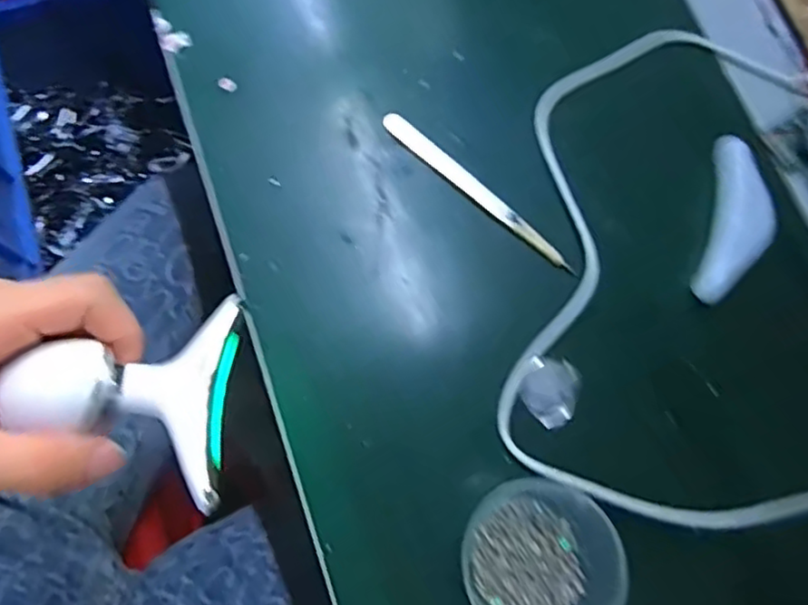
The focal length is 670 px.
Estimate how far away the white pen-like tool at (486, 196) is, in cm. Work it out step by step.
Opposite edges: (383, 116), (572, 271)
Actual size across the view ~ 13.2 cm
Apparent size = sqrt((572 - 383)**2 + (271 - 116)**2) = 244 px
Distance = focal length * actual size / apparent size = 670 * 13.2 / 244 = 36.2 cm
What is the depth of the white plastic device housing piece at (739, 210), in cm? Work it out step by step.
Opposite edges: (739, 138), (710, 306)
Actual size across the view ~ 8.9 cm
Apparent size = sqrt((739 - 710)**2 + (306 - 138)**2) = 170 px
Distance = focal length * actual size / apparent size = 670 * 8.9 / 170 = 35.1 cm
